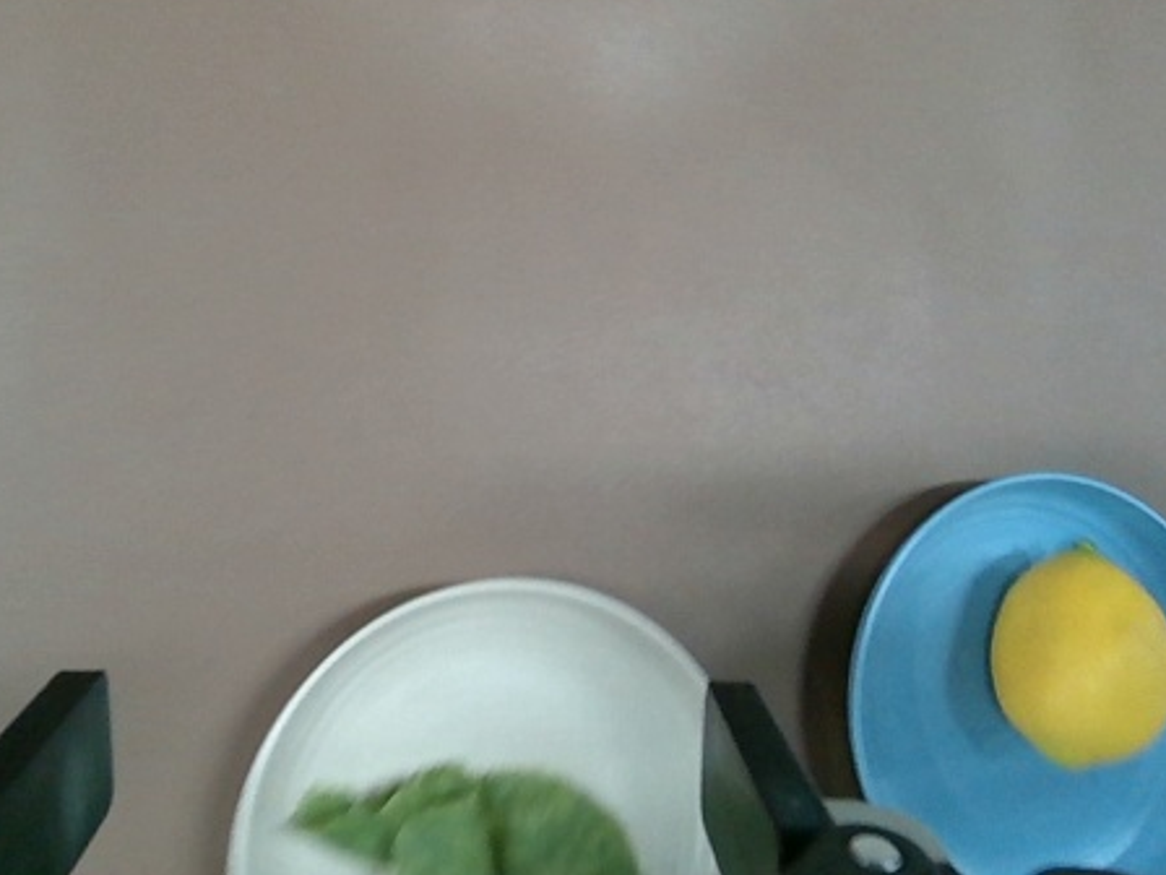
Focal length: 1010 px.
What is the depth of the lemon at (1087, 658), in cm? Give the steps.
True span ≈ 7.6 cm
Edges: (1019, 727), (1150, 596)
Apparent span = √((1150 - 1019)² + (727 - 596)²) = 185 px
Depth = focal length · true span / apparent span = 1010 · 7.6 / 185 = 41.5 cm
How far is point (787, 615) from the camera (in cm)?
42.9
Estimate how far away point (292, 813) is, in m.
0.361
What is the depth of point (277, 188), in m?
0.405
